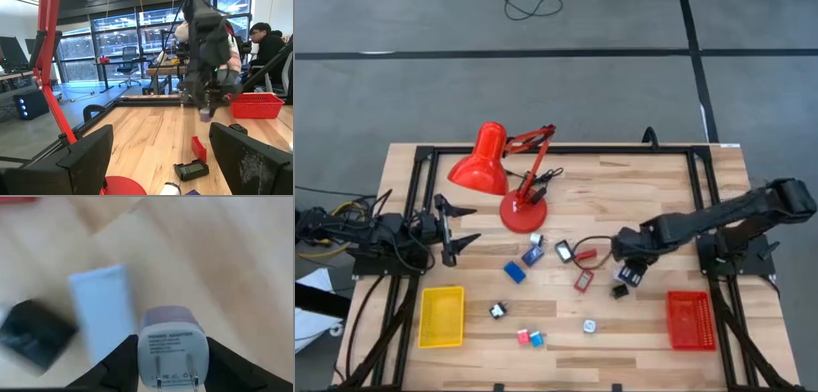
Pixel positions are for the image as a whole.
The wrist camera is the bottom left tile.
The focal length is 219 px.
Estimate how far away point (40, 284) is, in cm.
15.7
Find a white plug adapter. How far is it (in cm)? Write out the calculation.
Location: (173, 356)
Endpoints: (138, 350), (208, 347)
Apparent size = sqrt((208 - 138)**2 + (350 - 347)**2) = 70 px
Actual size ~ 2.8 cm
Distance = focal length * actual size / apparent size = 219 * 2.8 / 70 = 8.8 cm
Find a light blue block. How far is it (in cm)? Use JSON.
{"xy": [103, 311], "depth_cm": 14.3}
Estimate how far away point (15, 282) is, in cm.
15.8
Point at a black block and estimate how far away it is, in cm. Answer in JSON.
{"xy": [32, 335], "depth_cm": 13.5}
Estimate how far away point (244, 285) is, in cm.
14.9
